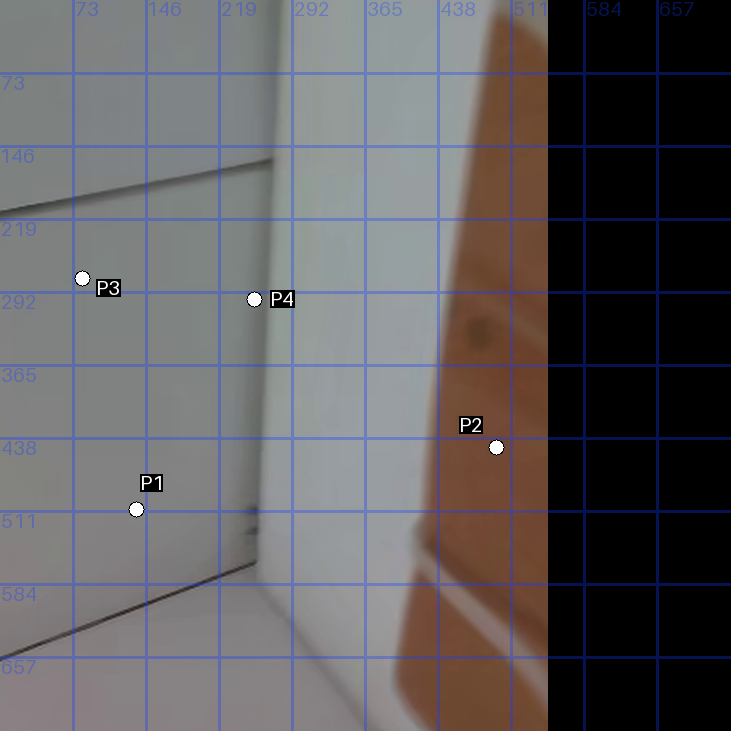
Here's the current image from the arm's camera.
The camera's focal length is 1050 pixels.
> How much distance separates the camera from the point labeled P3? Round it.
28 inches
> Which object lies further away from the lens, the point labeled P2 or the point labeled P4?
the point labeled P4
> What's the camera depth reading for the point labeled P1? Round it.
33 inches
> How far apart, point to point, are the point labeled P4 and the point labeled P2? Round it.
10 inches
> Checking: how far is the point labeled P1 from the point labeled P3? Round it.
9 inches
